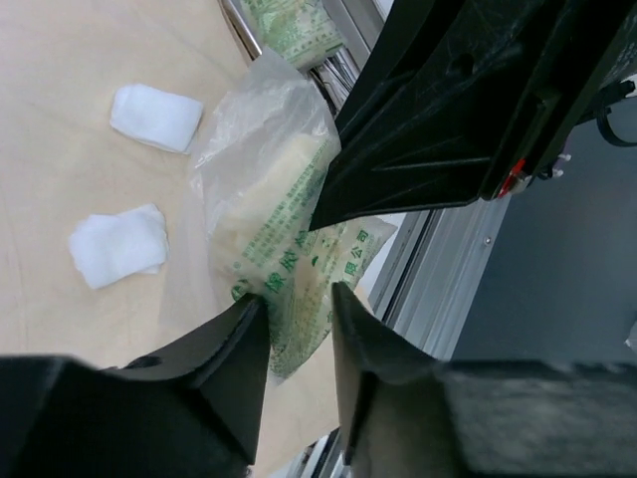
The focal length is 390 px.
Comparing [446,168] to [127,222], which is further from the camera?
[127,222]

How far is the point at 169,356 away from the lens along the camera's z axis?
7.8 centimetres

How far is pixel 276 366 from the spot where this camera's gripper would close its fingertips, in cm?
3.9

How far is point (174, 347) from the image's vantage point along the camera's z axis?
85mm

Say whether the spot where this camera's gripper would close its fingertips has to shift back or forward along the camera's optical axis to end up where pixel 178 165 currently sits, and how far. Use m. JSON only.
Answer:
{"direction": "forward", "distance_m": 0.220}

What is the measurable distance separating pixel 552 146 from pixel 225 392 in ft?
0.470

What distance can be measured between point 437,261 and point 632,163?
38.7 centimetres

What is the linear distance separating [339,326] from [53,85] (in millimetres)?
367

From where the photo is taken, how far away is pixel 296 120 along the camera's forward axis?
14.1 cm

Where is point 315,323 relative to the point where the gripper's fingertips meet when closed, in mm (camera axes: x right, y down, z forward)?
(4, 15, 11)

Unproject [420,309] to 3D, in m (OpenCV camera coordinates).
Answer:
(0.122, 0.077, 0.458)

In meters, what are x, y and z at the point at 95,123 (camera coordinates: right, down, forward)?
(-0.198, -0.107, 0.346)

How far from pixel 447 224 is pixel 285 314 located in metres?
0.377

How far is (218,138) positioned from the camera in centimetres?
13.7

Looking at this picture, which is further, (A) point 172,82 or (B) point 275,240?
(A) point 172,82

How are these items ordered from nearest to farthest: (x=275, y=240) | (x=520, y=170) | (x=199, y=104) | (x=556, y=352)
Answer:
(x=275, y=240), (x=520, y=170), (x=199, y=104), (x=556, y=352)

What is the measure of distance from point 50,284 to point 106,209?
0.077m

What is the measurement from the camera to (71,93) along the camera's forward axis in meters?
0.342

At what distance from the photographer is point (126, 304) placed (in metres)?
0.344

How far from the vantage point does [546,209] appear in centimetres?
54.4

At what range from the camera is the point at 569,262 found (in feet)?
1.796

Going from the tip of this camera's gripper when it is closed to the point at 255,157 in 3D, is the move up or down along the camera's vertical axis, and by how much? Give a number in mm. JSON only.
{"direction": "up", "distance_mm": 48}

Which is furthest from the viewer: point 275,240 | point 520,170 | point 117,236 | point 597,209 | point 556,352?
point 597,209

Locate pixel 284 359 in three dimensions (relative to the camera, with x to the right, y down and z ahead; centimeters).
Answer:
(-1.3, 4.8, 16.1)

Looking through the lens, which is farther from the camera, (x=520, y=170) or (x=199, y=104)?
(x=199, y=104)

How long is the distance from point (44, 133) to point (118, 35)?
115 millimetres

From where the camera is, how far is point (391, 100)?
0.133 meters
